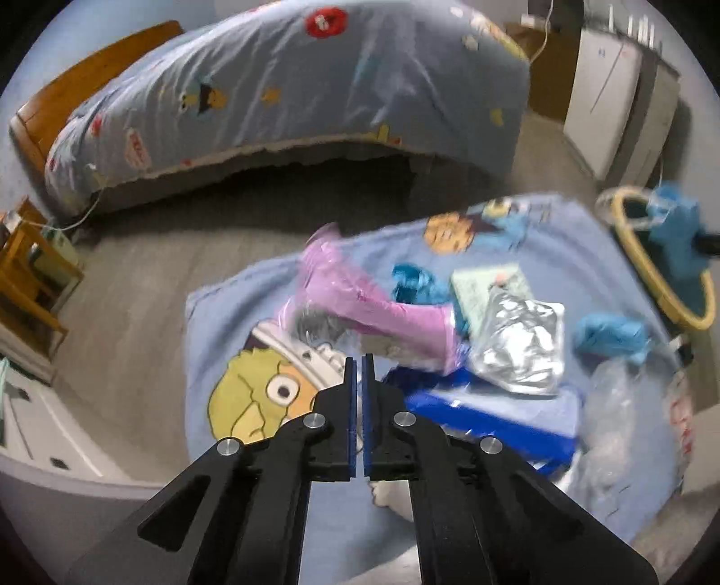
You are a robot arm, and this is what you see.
In this picture, how far from the camera is the surface at (x=327, y=93) (cm)?

39.7

In this picture, how far from the camera is the surface at (x=174, y=356) (cm)?

50.1

In this picture, how far from the camera is the surface at (x=281, y=368) (cm)?

22.6

In this picture, how far from the camera is the surface at (x=205, y=258) (cm)?

63.8

In this picture, how far from the camera is the surface at (x=506, y=282) (cm)?

22.3

